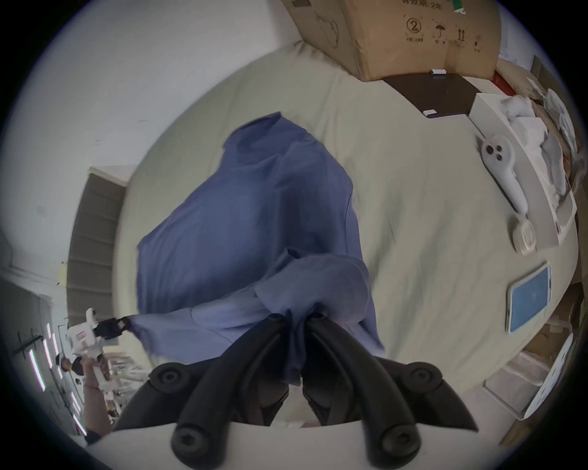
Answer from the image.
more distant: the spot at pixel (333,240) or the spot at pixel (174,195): The spot at pixel (174,195).
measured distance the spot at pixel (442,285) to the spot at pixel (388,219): 4.4 inches.
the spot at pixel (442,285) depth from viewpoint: 6.2 inches.
